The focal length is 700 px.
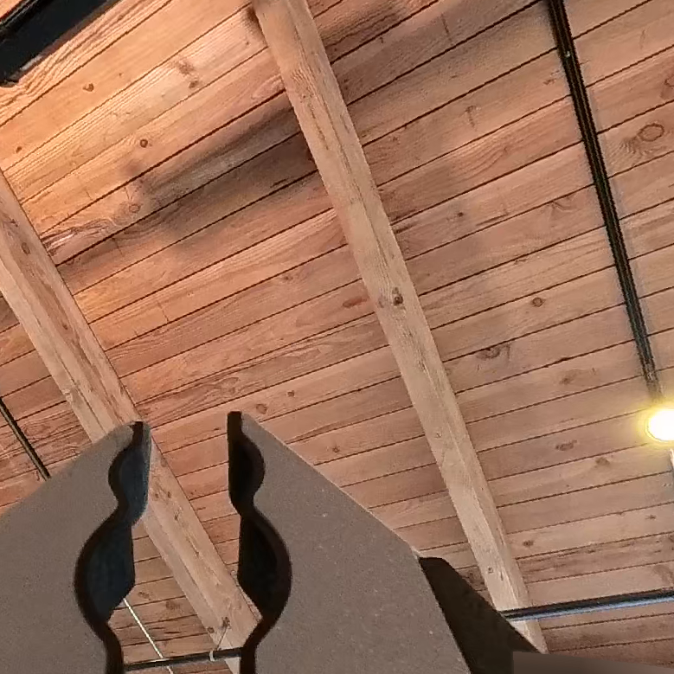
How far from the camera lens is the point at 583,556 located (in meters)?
2.83

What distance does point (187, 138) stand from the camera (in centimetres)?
250.7

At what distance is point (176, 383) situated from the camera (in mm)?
2851

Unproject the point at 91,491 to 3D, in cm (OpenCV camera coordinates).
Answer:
(-3.8, 2.4, 10.1)

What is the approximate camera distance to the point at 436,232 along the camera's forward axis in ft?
8.19

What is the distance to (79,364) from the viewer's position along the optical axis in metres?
2.67

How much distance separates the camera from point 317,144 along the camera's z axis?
2169 millimetres

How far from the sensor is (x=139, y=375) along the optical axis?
112.87 inches

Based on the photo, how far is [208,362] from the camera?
109.89 inches

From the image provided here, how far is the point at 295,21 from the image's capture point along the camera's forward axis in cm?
208.2
